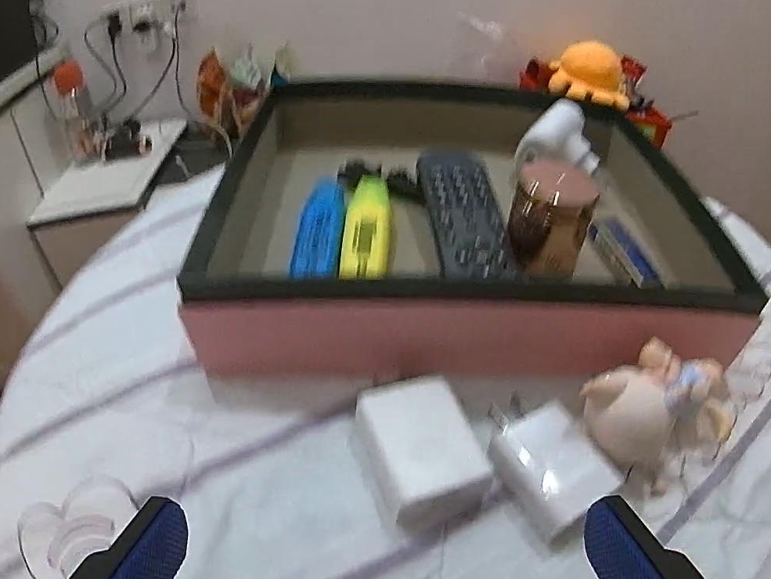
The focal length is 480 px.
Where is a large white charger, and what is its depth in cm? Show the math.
Location: (430, 466)
Edges: (401, 382), (446, 521)
Size in pixels = √((446 - 401)² + (521 - 382)²) = 146 px
True size ≈ 5.9 cm
Distance = focal length · true size / size in pixels = 480 · 5.9 / 146 = 19.4 cm
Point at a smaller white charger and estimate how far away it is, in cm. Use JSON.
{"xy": [542, 455], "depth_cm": 18.5}
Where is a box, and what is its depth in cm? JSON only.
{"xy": [251, 321], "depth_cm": 19.9}
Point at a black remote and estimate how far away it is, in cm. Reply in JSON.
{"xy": [469, 226], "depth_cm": 26.2}
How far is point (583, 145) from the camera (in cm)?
30.8
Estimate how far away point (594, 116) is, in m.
0.339
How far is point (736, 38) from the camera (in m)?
0.840
